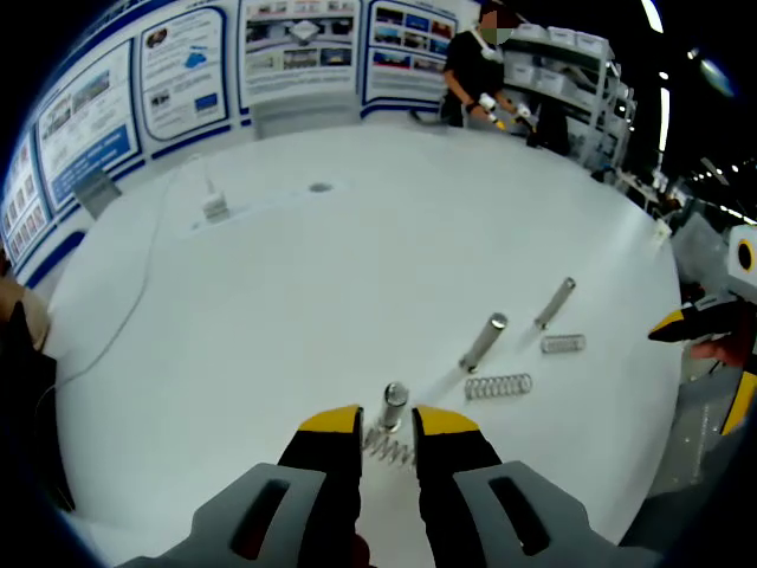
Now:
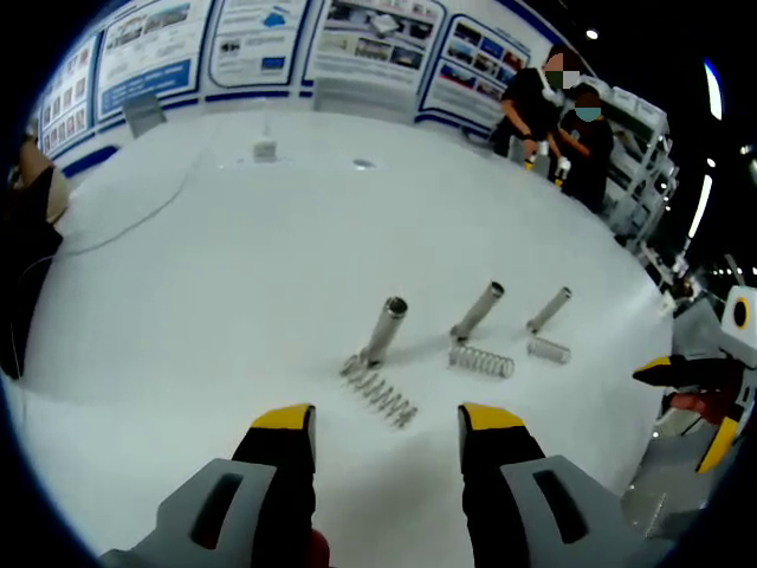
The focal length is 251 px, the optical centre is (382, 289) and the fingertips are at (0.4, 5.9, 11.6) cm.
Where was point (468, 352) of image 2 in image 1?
[483, 382]
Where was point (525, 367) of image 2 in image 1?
[542, 370]
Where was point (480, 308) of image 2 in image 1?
[485, 340]
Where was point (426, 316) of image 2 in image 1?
[430, 355]
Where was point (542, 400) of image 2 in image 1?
[563, 400]
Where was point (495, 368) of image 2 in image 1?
[512, 388]
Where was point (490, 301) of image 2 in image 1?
[494, 333]
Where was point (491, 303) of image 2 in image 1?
[495, 335]
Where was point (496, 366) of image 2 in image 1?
[513, 386]
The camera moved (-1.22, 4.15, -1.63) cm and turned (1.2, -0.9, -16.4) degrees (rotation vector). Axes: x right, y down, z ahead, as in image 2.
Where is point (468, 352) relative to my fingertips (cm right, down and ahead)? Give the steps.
In image 1: (483, 382)
Lens distortion: too large to triangulate
Estimated depth ≈ 17.2 cm
Right of the camera ≈ 6.3 cm
Down from the camera ≈ 4.6 cm
Offset = (right, down, depth) - fingertips = (6.3, 4.6, 17.2) - (0.4, 5.9, 11.6) = (5.9, -1.3, 5.6) cm
Would the fingertips close on that exact spot? no
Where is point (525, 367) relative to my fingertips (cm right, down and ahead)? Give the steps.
In image 1: (542, 370)
Lens distortion: too large to triangulate
Estimated depth ≈ 18.7 cm
Right of the camera ≈ 12.6 cm
Down from the camera ≈ 6.8 cm
Offset = (right, down, depth) - fingertips = (12.6, 6.8, 18.7) - (0.4, 5.9, 11.6) = (12.2, 0.9, 7.1) cm
Would the fingertips close on that exact spot? no
